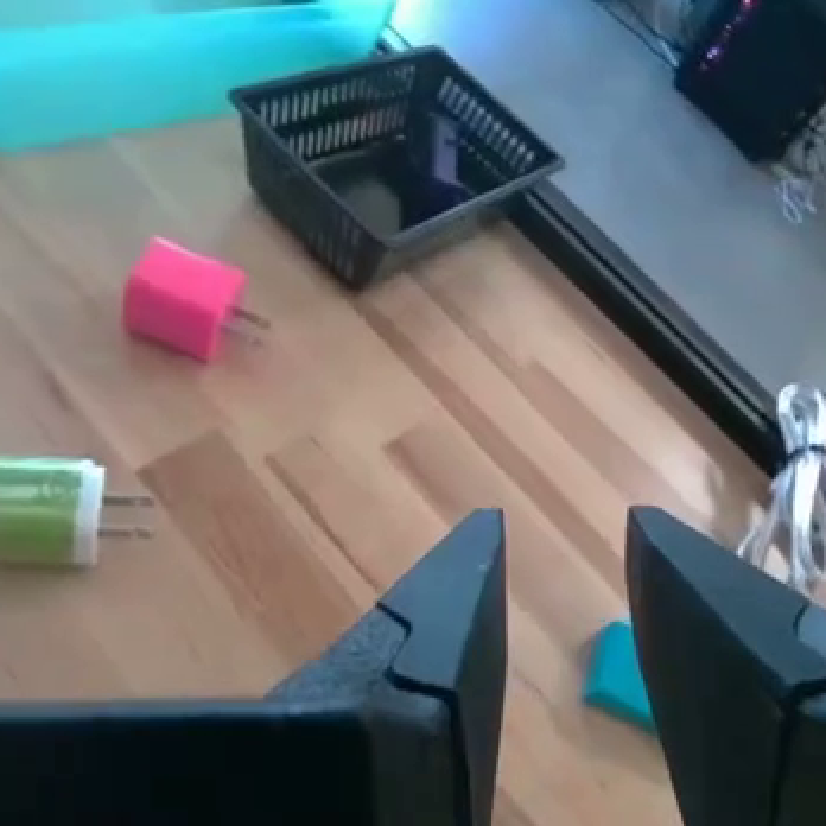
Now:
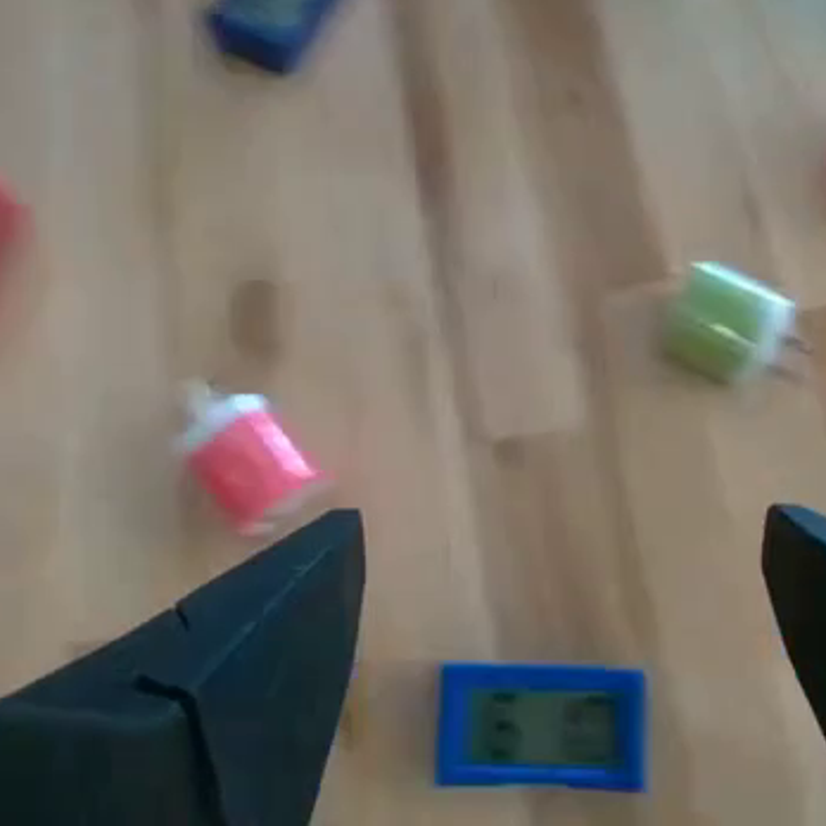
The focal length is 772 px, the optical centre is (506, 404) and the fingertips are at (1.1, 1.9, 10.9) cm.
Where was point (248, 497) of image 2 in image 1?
out of view
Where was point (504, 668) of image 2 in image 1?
out of view
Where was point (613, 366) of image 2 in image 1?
out of view
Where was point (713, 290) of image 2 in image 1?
[13, 483]
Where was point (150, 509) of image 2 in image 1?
out of view
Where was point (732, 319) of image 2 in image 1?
[43, 503]
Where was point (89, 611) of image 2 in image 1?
out of view
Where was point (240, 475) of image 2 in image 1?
out of view
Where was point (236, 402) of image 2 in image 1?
out of view
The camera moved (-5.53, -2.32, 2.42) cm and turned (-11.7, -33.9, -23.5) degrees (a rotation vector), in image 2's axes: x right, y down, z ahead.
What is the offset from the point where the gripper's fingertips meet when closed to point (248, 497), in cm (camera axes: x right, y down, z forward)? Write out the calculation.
In image 1: out of view, so can't triangulate
Estimated depth: about 22.6 cm
Right of the camera = (x - centre x) * depth / focal length = (248 - 506) * 22.6 / 772 = -7.6 cm
Down from the camera = (y - centre y) * depth / focal length = (497 - 404) * 22.6 / 772 = 2.7 cm
Offset = (right, down, depth) - fingertips = (-7.6, 2.7, 22.6) - (1.1, 1.9, 10.9) = (-8.7, 0.8, 11.7) cm
Between the fingers? no
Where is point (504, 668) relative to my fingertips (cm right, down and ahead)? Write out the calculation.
In image 1: out of view, so can't triangulate
Estimated depth: about 23.3 cm
Right of the camera = (x - centre x) * depth / focal length = (504 - 506) * 23.3 / 772 = -0.1 cm
Down from the camera = (y - centre y) * depth / focal length = (668 - 404) * 23.3 / 772 = 8.0 cm
Offset = (right, down, depth) - fingertips = (-0.1, 8.0, 23.3) - (1.1, 1.9, 10.9) = (-1.2, 6.1, 12.4) cm
Between the fingers? no
